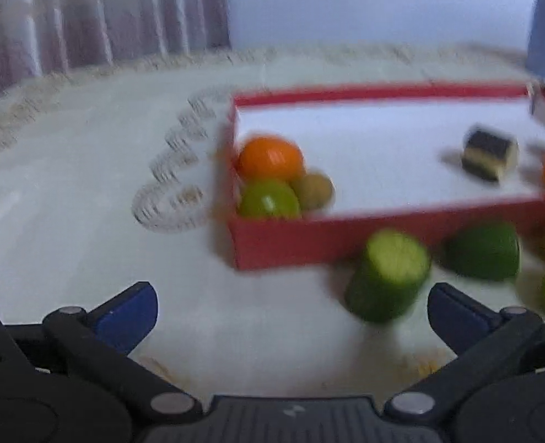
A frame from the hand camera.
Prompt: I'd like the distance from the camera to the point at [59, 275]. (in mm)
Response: roughly 214 millimeters

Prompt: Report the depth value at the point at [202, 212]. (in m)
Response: roughly 0.262 meters

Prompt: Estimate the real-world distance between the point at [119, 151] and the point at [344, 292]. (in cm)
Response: roughly 24.7 centimeters

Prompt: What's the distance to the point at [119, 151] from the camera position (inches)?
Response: roughly 13.6 inches

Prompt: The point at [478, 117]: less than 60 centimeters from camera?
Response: yes

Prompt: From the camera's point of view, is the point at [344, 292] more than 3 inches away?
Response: yes

